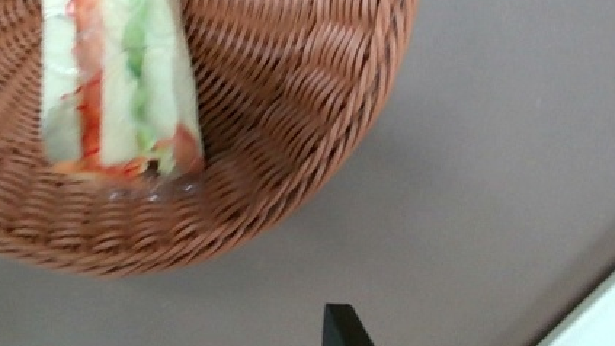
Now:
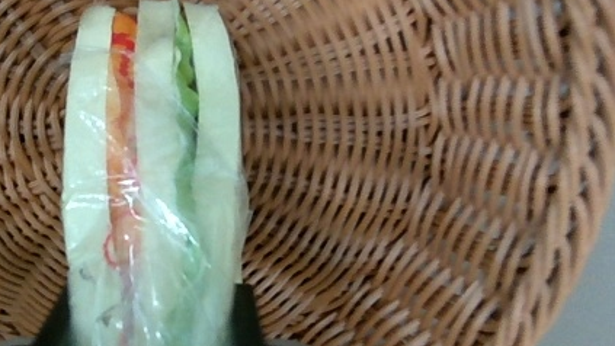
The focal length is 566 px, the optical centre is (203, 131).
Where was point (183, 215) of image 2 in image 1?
out of view
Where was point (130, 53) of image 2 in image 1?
out of view
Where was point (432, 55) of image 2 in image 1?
out of view
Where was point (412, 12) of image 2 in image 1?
out of view
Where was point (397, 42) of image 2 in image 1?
out of view
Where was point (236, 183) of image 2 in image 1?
out of view
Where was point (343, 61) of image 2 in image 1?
out of view
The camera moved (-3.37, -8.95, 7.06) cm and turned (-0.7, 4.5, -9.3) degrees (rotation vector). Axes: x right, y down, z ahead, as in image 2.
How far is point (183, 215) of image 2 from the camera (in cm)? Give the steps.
In image 1: out of view, so can't triangulate
Depth by eye ≈ 14.6 cm
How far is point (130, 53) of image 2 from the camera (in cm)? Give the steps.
In image 1: out of view, so can't triangulate
Depth by eye ≈ 17.0 cm
